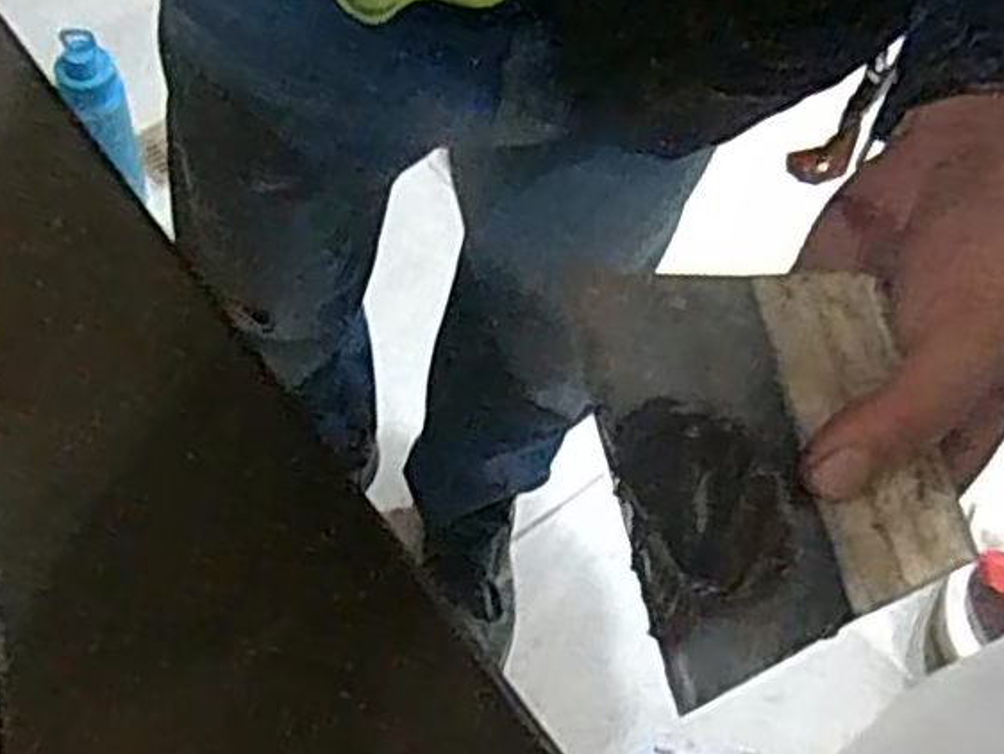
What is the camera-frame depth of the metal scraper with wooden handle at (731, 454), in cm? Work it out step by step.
Edges: (614, 278), (754, 678)
True size across the line of sight ≈ 11.2 cm
Size in the image = √((754 − 614)² + (678 − 278)²) = 424 px
Focal length ≈ 1090 px
Depth = focal length × true size / size in the image = 1090 × 11.2 / 424 = 28.8 cm
